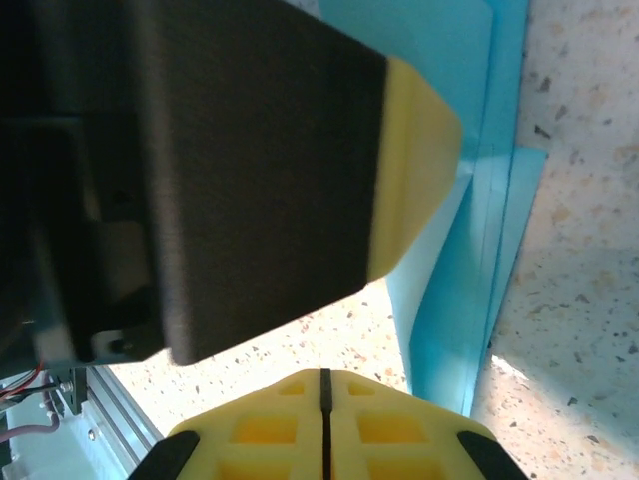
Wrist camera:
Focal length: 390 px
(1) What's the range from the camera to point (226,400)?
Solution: Approx. 19.8 centimetres.
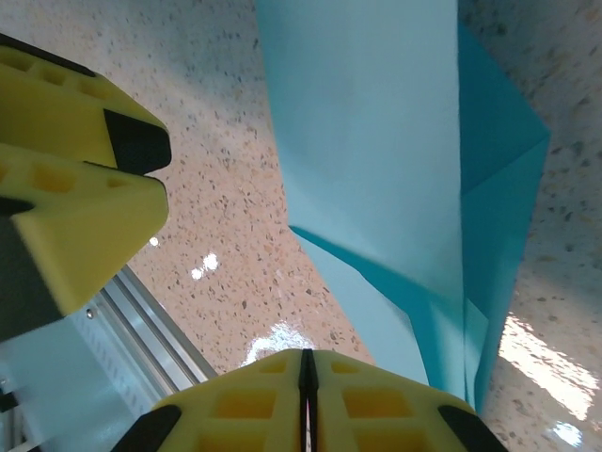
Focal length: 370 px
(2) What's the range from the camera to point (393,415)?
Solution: Approx. 6.7 centimetres.
